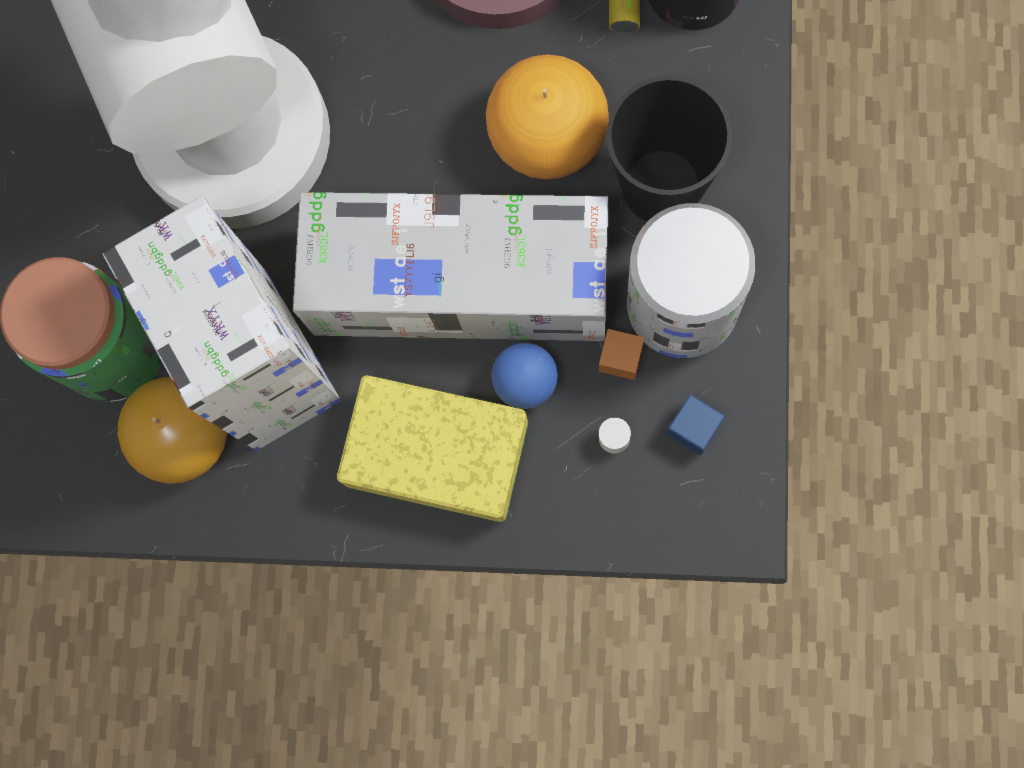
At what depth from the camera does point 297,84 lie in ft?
3.286

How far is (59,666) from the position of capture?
180.6 centimetres

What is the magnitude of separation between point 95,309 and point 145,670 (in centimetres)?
100.2

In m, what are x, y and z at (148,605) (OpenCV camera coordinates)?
(-0.440, 0.268, 1.814)

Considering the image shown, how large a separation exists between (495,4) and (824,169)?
94.0cm

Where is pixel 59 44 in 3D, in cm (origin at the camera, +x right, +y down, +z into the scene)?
(-31.8, -23.9, 105.4)

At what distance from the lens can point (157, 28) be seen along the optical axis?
0.783 m

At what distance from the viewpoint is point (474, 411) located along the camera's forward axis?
94.9 cm

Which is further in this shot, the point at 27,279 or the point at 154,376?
the point at 154,376

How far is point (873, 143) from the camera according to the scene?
186.9 centimetres

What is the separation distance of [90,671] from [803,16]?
3.940ft

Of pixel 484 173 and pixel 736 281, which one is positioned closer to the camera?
pixel 736 281

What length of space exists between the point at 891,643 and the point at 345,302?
1052 mm

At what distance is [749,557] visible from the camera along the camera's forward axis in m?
0.962

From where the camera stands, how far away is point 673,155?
101.0 cm

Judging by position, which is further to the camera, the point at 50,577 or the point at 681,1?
the point at 50,577

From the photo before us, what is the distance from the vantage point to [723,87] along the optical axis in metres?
1.021
